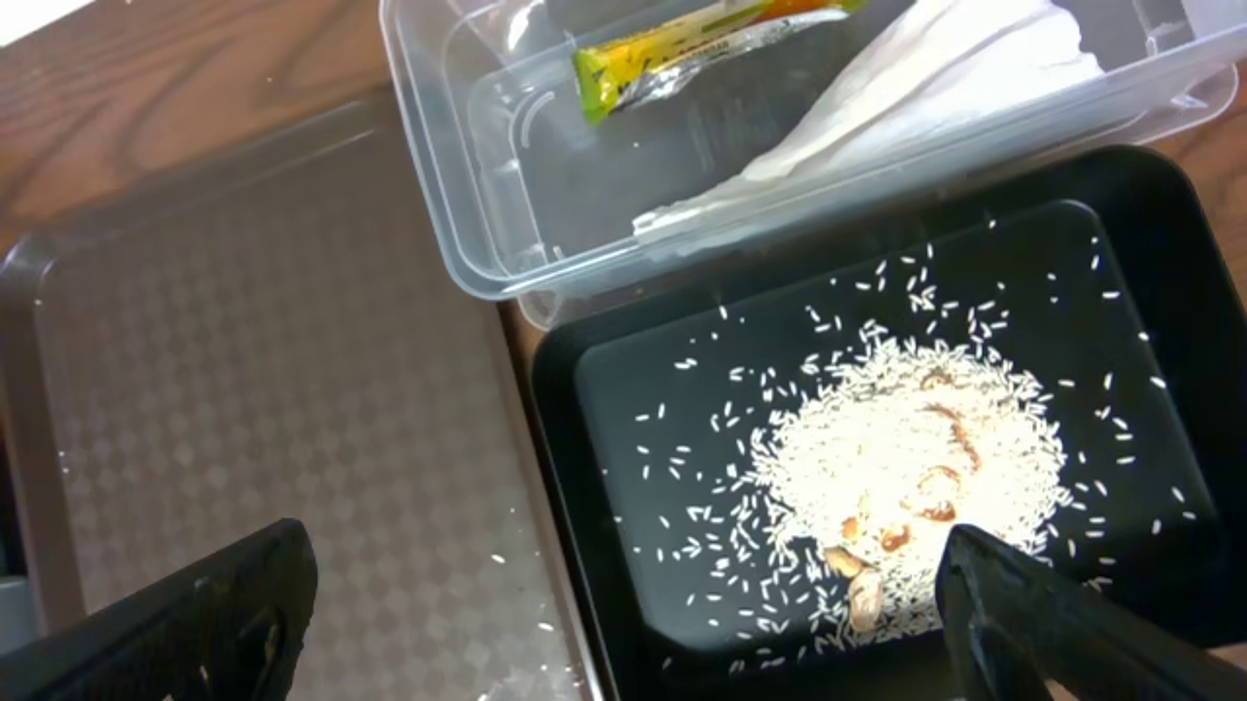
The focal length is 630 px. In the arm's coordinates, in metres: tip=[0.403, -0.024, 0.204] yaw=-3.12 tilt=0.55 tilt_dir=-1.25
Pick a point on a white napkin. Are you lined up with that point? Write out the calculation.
White napkin: pixel (971, 57)
Spot straight below the gripper: (697, 462)
Gap right in the picture ≈ 0.123 m
Gap up in the picture ≈ 0.178 m
Picture right, in the arm's axes = (cos(yaw), sin(yaw)) = (cos(-3.12), sin(-3.12)) = (-1.000, -0.022)
Picture up, in the arm's axes = (-sin(yaw), cos(yaw)) = (0.022, -1.000)
Move = gap right * picture right + gap up * picture up = 0.123 * (-1.000, -0.022) + 0.178 * (0.022, -1.000) = (-0.119, -0.181) m
Goal = tip + move = (0.403, -0.024) + (-0.119, -0.181) = (0.284, -0.205) m
Distance to move = sqrt((-0.119)^2 + (-0.181)^2) = 0.217 m
Lined up (within 0.02 m)? 0.217 >= 0.02, so no
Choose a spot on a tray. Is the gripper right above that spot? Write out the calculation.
Tray: pixel (1010, 242)
Spot straight below the gripper: (697, 462)
Gap right in the picture ≈ 0.141 m
Gap up in the picture ≈ 0.100 m
Picture right, in the arm's axes = (cos(yaw), sin(yaw)) = (cos(-3.12), sin(-3.12)) = (-1.000, -0.022)
Picture up, in the arm's axes = (-sin(yaw), cos(yaw)) = (0.022, -1.000)
Move = gap right * picture right + gap up * picture up = 0.141 * (-1.000, -0.022) + 0.100 * (0.022, -1.000) = (-0.139, -0.103) m
Goal = tip + move = (0.403, -0.024) + (-0.139, -0.103) = (0.264, -0.127) m
Distance to move = sqrt((-0.139)^2 + (-0.103)^2) = 0.173 m
Lined up (within 0.02 m)? 0.173 >= 0.02, so no
